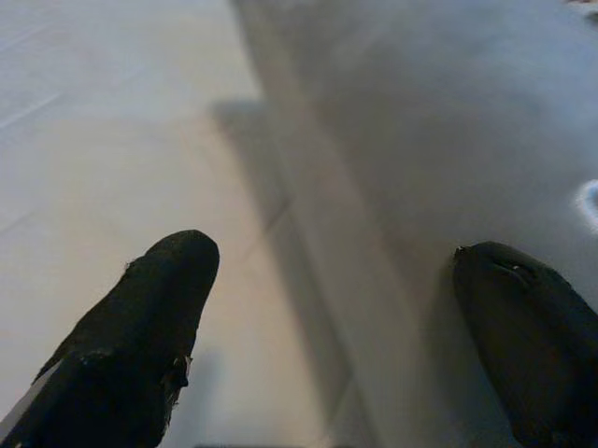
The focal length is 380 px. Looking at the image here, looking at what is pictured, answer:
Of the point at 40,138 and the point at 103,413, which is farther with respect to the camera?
the point at 40,138

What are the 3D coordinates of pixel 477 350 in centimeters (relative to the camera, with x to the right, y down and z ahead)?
(3.8, 2.7, 8.4)

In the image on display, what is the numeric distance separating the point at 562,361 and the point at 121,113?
353 millimetres

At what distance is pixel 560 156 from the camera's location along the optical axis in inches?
4.15

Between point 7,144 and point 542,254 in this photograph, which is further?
point 7,144

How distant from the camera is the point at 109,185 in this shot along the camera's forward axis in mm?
277

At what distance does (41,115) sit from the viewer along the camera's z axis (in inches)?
12.26

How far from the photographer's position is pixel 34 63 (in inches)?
13.80

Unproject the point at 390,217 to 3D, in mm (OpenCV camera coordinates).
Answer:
(26, -2, 116)

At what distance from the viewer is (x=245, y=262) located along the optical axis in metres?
0.254

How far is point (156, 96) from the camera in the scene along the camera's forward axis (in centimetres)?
34.6

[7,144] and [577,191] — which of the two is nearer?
[577,191]

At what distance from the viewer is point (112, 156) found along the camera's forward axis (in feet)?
0.969

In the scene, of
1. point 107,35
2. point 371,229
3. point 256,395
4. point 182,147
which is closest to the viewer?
point 371,229

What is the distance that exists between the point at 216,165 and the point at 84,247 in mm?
115

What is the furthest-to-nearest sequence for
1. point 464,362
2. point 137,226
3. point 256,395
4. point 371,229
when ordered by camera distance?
point 137,226 > point 256,395 > point 371,229 > point 464,362

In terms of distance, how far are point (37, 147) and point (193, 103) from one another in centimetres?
13.0

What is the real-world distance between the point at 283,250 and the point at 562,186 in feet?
0.605

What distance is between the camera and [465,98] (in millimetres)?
125

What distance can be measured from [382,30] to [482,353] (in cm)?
13.1

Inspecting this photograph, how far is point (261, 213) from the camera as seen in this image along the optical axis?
0.284 m

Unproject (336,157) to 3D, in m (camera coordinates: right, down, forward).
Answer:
(0.012, -0.025, 0.137)

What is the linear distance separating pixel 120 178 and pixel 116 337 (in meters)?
0.252
